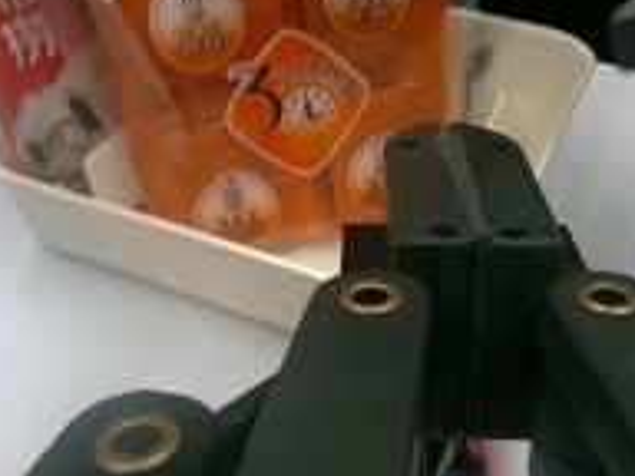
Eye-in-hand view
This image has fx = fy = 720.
Does the orange bag at pixel (266, 34) appear closer to the camera than pixel (8, 266) in this picture? yep
Does pixel (517, 404) appear closer to the camera than pixel (186, 368) in this picture? yep
what depth is the tray wall at pixel (200, 259) at
Roughly is fine. Say it as you would aloud. twenty-eight centimetres
